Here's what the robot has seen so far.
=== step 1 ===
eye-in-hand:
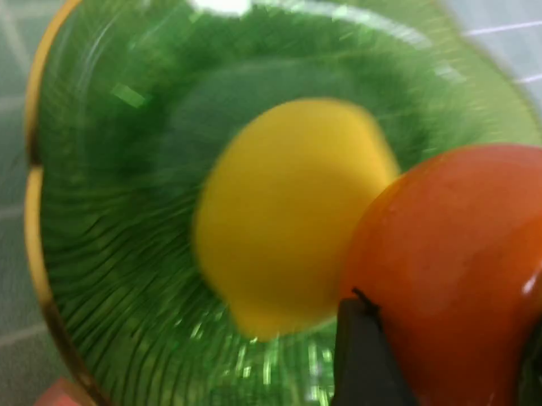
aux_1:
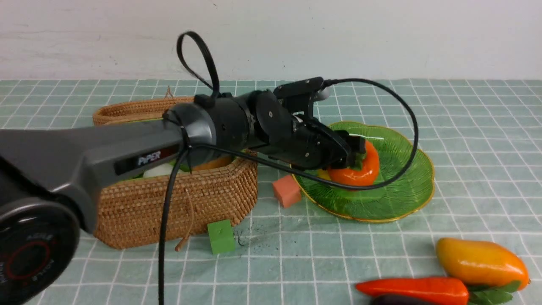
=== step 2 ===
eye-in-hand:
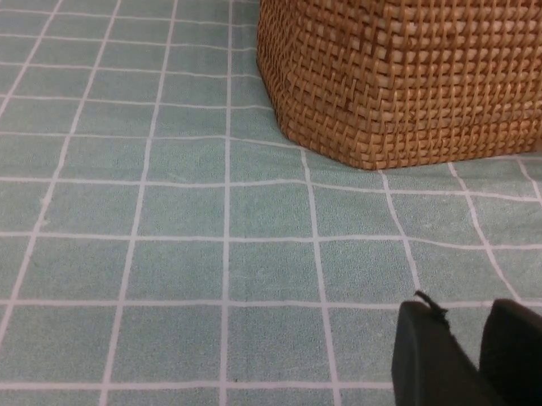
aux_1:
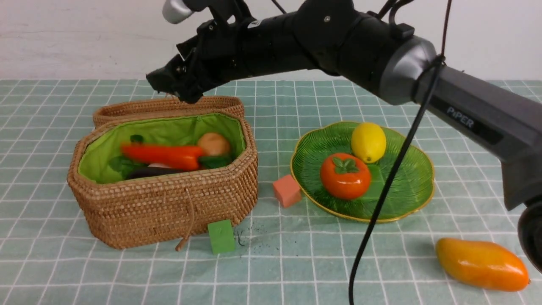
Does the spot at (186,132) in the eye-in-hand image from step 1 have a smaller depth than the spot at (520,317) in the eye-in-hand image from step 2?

Nope.

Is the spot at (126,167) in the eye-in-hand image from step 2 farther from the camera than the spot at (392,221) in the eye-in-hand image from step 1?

Yep.

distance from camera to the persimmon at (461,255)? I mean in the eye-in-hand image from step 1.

10 cm.

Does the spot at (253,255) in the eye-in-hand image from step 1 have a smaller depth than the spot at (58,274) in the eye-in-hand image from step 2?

Yep.

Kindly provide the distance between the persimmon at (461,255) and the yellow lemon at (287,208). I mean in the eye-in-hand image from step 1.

10 cm.

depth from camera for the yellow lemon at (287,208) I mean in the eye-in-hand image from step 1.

20 cm.

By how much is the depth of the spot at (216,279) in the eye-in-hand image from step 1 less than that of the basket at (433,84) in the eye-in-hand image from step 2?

8 cm.

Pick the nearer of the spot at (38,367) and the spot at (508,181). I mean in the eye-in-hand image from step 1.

The spot at (508,181).

